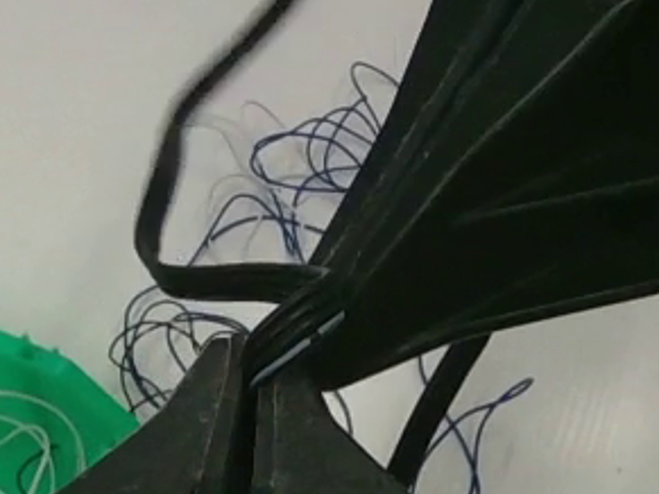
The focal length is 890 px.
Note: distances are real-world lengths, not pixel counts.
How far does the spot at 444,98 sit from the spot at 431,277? About 3.0 cm.
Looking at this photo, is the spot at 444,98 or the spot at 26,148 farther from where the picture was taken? That's the spot at 26,148.
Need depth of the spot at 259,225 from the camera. Roughly 48.5 cm.
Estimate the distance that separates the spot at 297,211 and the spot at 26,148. About 15.9 cm apart.
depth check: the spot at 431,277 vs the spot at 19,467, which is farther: Probably the spot at 19,467.
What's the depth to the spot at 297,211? Somewhere near 49.3 cm.
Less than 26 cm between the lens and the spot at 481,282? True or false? True.
